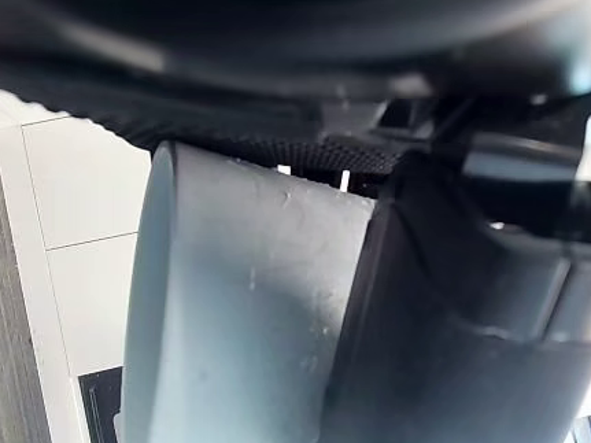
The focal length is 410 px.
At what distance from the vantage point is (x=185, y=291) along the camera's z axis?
77 millimetres

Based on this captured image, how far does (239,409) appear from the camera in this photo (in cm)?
8.0

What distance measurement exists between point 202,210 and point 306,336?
0.03 m

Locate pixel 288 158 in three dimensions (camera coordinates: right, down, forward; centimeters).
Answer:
(-0.1, -1.3, 9.1)

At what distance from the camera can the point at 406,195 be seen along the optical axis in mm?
61

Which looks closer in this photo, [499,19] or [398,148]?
[499,19]

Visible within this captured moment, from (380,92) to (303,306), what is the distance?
0.156 ft

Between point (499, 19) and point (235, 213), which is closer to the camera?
point (499, 19)

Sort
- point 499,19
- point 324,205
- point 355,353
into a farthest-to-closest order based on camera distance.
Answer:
point 324,205 → point 355,353 → point 499,19

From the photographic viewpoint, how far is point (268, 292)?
83 mm

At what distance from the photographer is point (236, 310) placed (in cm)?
8.0

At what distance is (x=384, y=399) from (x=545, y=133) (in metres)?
0.04

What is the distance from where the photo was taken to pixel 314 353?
84mm

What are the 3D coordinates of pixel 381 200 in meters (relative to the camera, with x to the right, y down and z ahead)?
(0.014, -0.003, 0.067)

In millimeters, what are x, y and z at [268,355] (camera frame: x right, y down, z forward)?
(-6, 27, 82)

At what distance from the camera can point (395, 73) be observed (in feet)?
0.17

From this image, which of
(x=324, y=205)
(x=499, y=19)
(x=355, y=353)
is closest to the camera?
(x=499, y=19)

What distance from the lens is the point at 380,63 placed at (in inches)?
1.94

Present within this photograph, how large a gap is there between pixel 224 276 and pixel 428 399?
0.04 metres

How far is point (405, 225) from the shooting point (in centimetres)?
6.0
